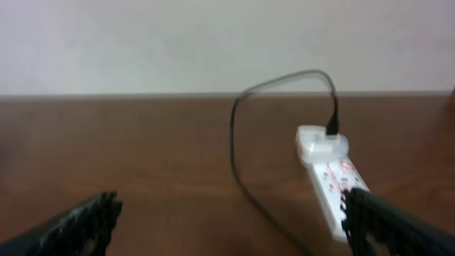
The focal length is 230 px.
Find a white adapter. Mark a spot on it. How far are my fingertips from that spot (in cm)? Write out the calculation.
Where the fingertips would meet: at (224, 211), depth ≈ 9.5 cm
White adapter: at (323, 149), depth ≈ 33.5 cm
Forward = object depth - fingertip depth = 33.5 - 9.5 = 24.0 cm
Right of the fingertips ≈ 14.3 cm
Down from the fingertips ≈ -0.2 cm
Total distance = sqrt(forward^2 + right^2 + down^2) = sqrt(24.0^2 + 14.3^2 + (-0.2)^2) = 27.9 cm
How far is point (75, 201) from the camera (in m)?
0.337
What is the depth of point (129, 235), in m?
0.288
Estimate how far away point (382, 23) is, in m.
0.526
